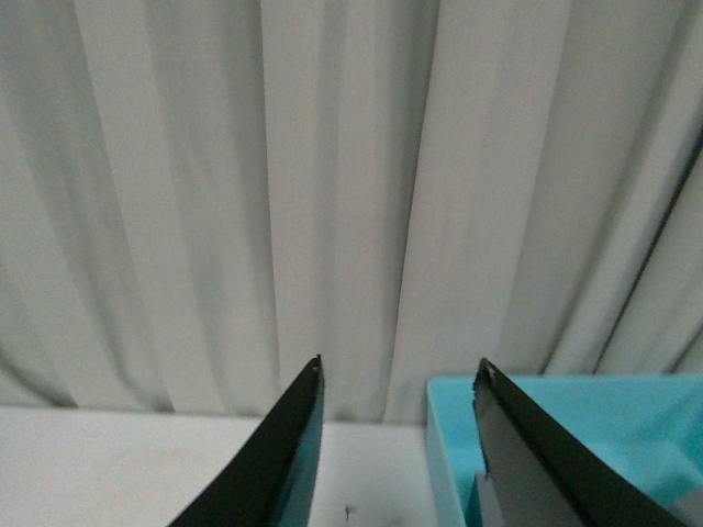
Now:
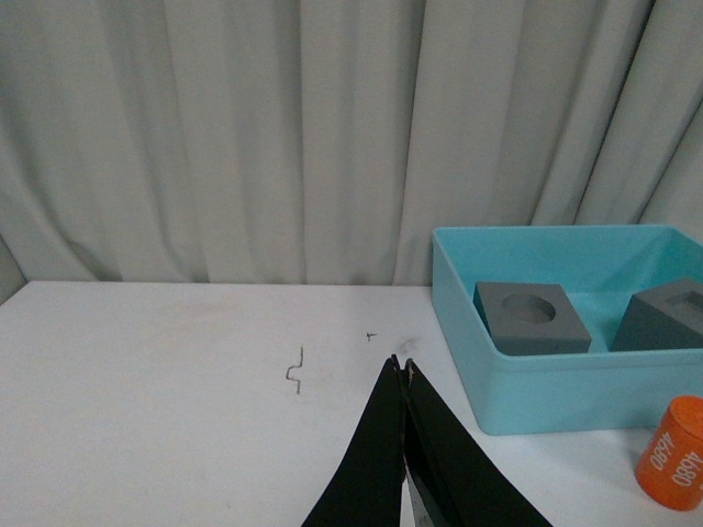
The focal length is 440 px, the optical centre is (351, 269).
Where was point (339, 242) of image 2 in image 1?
hidden
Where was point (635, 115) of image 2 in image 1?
[675, 267]
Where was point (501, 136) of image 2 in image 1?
[511, 288]
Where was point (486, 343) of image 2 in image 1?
out of view
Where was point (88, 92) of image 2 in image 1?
[20, 232]
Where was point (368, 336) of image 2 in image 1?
[347, 512]
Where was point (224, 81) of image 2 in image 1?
[178, 226]
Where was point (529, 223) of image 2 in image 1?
[545, 367]
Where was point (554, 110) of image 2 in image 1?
[576, 256]
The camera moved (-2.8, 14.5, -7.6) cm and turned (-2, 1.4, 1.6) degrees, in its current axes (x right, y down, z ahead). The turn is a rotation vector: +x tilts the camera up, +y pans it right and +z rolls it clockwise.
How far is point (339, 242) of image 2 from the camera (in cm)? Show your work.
Same point in image 1: hidden, so can't triangulate
Depth ≈ 55.9 cm
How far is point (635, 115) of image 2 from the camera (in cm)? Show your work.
Same point in image 1: (675, 267)
Lens distortion: small
Without the rotation = (675, 267) rotated by (2, -1.4, -1.6) degrees = (659, 243)
Parallax in y = 243 - 115 = 128 px
Pixels from centre = 243 - 269 = -26 px
Depth = (focal length * move down - pixels from centre * move ahead) / parallax = (440 * 14.5 - (-26) * (-7.6)) / 128 = (6380 - 197.6) / 128 = 6182.4 / 128 = 48.3 cm
